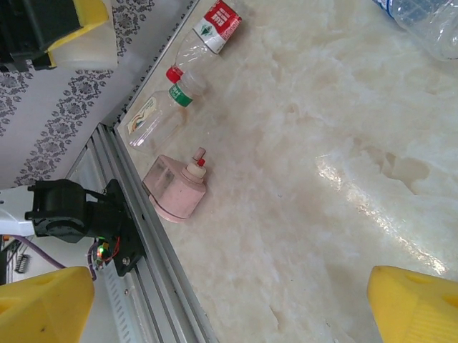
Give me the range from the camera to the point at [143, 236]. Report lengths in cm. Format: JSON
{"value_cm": 47.8}
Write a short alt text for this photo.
Plastic bottles on a marble-patterned surface
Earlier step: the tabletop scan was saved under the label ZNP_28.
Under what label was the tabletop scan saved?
ZNP_28
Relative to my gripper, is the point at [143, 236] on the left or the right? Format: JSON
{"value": "left"}
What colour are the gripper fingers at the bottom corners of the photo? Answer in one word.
Yellow
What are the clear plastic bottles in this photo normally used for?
Holding drinks
